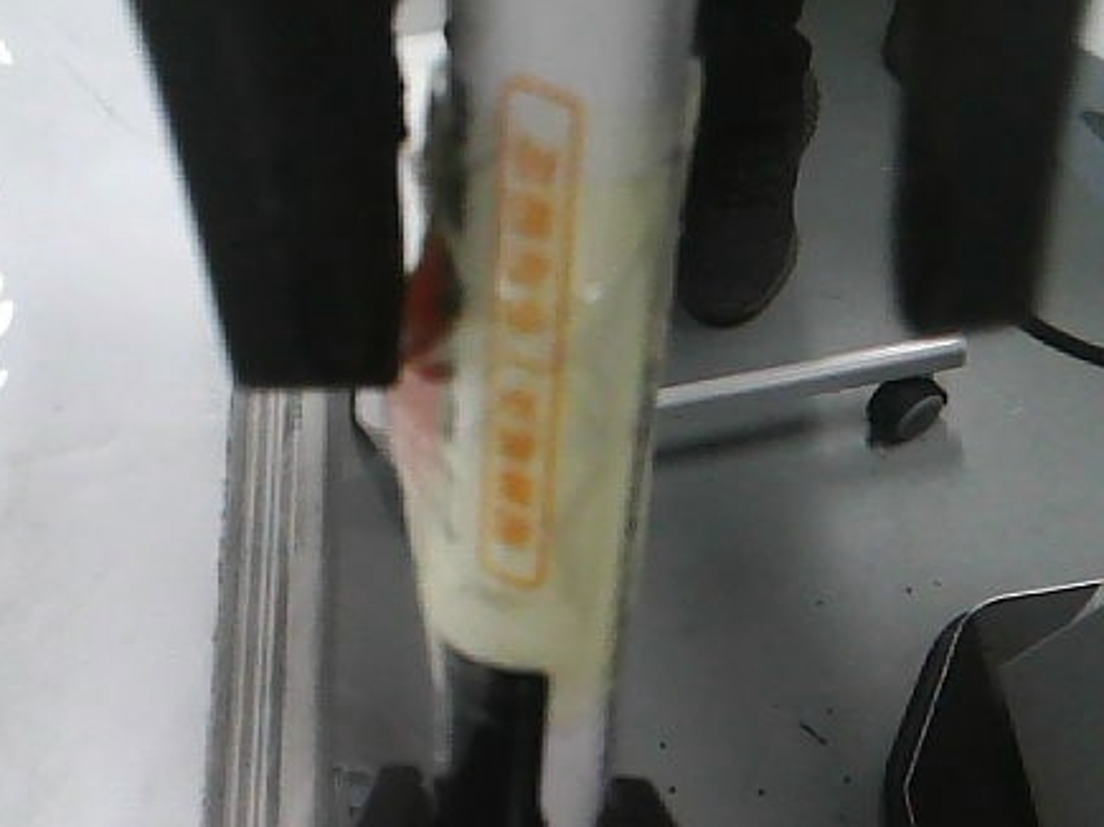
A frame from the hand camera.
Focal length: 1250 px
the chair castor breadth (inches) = 2.6
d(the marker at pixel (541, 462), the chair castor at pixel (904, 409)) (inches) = 41.0
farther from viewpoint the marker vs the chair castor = chair castor
